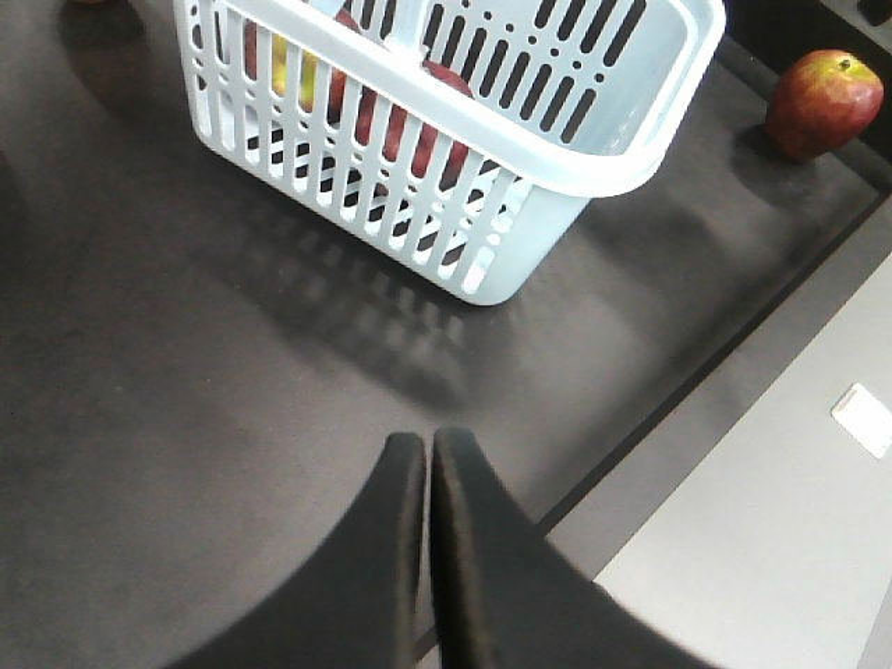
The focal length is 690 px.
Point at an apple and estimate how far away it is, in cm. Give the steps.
Position in the image: (828, 96)
Endpoints: (786, 70), (853, 137)
Span in the image = sqrt((853 - 786)**2 + (137 - 70)**2) = 95 px
Actual span ~ 7.1 cm
Distance = focal length * actual span / span in the image = 690 * 7.1 / 95 = 51.6 cm
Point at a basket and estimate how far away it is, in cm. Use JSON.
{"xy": [583, 84], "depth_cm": 44.3}
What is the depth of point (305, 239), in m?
0.407
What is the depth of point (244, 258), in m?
0.389
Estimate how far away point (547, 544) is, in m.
0.083
